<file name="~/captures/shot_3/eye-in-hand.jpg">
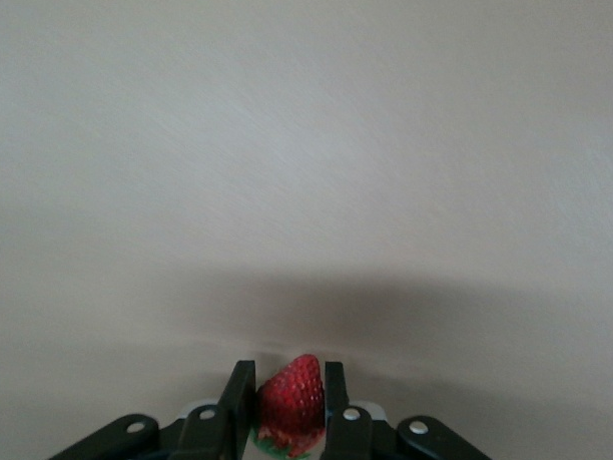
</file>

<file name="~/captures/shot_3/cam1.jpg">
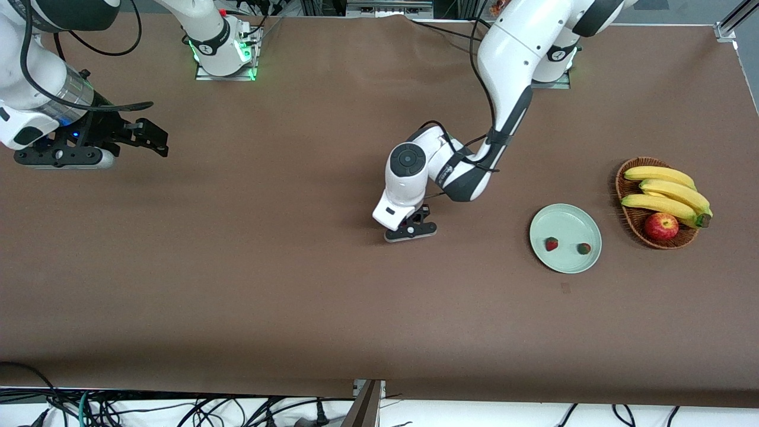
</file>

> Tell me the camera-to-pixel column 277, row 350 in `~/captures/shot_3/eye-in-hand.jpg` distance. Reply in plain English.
About 0.179 m from the camera.
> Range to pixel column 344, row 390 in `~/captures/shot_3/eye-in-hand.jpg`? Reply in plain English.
Around 0.135 m.
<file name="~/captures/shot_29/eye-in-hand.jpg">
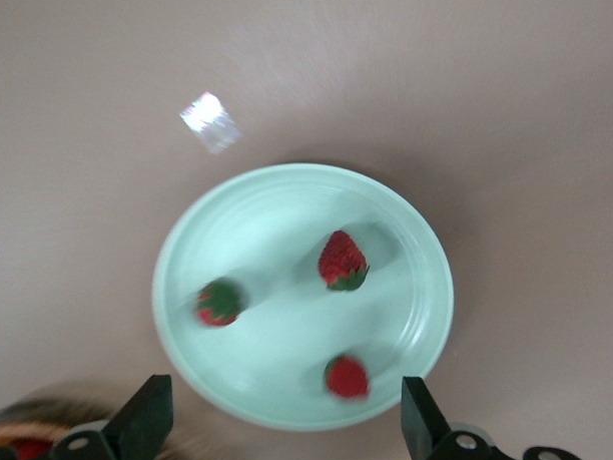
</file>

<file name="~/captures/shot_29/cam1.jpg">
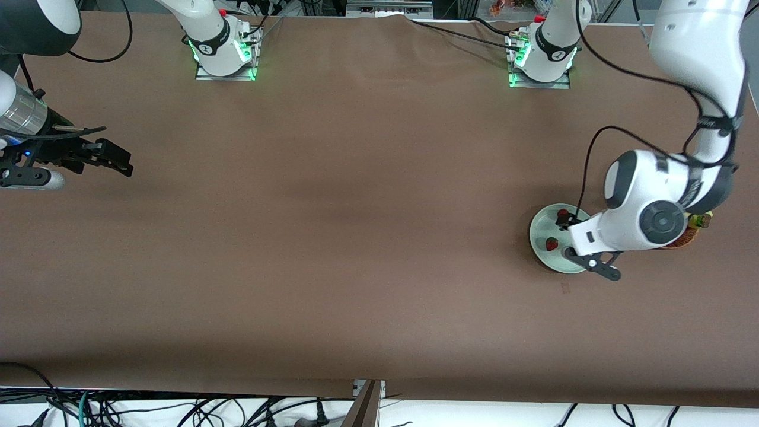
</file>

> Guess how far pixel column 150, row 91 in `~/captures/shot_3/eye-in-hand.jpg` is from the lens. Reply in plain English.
Roughly 0.179 m.
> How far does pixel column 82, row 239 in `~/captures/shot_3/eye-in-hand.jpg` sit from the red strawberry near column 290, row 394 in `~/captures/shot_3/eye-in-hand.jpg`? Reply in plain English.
Estimated: 0.120 m.
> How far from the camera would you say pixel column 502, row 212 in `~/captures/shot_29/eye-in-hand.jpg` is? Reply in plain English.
0.260 m, roughly.
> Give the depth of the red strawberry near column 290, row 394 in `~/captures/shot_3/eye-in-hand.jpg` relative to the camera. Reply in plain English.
Its depth is about 0.145 m.
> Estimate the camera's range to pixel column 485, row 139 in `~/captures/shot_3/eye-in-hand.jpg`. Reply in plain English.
I'd say 0.172 m.
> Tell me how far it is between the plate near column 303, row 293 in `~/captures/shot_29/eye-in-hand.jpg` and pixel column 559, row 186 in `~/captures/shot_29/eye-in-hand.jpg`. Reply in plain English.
About 0.186 m apart.
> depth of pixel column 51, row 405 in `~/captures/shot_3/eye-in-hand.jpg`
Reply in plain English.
That's 0.185 m.
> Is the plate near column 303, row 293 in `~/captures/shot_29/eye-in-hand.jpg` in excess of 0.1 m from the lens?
Yes.
